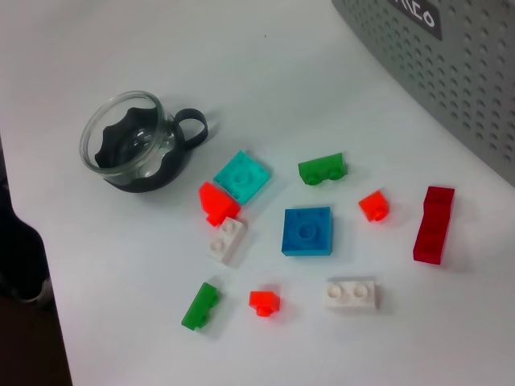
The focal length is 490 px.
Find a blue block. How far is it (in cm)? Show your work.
Position in the image: (306, 230)
Opposite edges: (283, 231), (332, 231)
Size in pixels = 332 - 283 = 49 px
Real size ≈ 3.4 cm
Distance = focal length * real size / size in pixels = 490 * 3.4 / 49 = 34.0 cm
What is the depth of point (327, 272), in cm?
32.0
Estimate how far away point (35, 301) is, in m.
1.330
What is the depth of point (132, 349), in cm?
34.8
